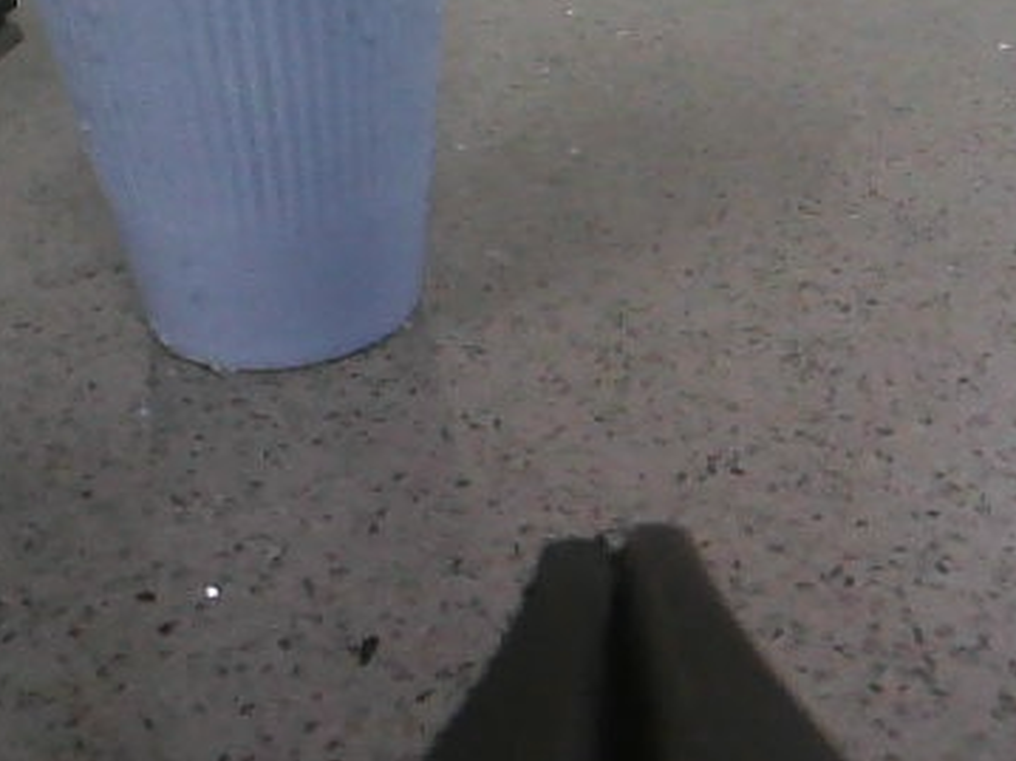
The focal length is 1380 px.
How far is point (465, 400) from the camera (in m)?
0.264
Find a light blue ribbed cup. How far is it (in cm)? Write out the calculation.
Location: (230, 35)
Edge pixels: (52, 52), (440, 52)
Size in the image = 440 - 52 = 388 px
Physical size ≈ 6.8 cm
Depth = focal length * physical size / size in the image = 1380 * 6.8 / 388 = 24.2 cm
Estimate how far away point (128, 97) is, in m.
0.239
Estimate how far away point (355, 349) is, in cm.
27.7
